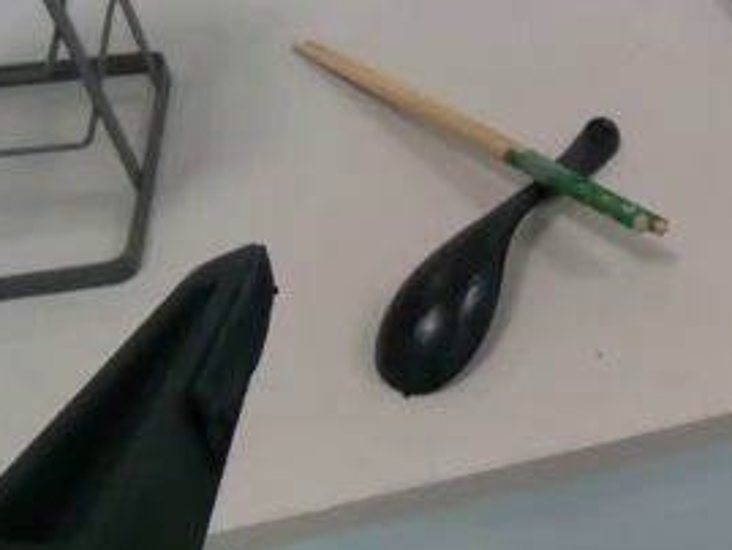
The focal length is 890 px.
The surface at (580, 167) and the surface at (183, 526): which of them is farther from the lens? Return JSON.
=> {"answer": "surface at (580, 167)"}
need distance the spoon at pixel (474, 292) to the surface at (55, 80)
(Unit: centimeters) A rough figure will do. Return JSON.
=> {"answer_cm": 28}
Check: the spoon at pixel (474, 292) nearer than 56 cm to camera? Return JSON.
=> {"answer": true}
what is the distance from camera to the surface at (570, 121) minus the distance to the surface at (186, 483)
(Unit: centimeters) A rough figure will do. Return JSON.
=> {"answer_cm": 31}
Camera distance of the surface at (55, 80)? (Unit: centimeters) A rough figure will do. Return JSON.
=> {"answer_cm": 49}
